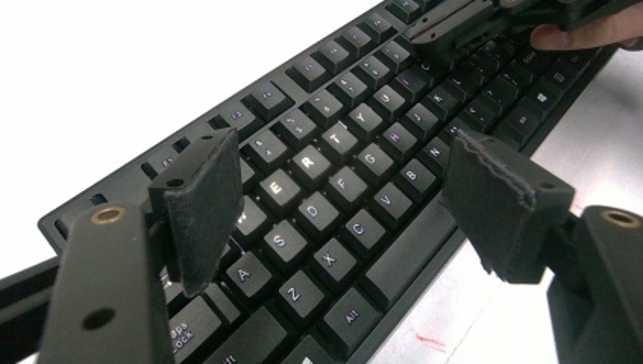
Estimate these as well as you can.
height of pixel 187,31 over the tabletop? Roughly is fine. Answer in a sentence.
Its height is 0 inches.
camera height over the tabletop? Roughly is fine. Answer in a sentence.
The camera is at 6 inches.
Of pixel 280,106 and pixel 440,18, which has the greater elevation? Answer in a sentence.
It's pixel 440,18.
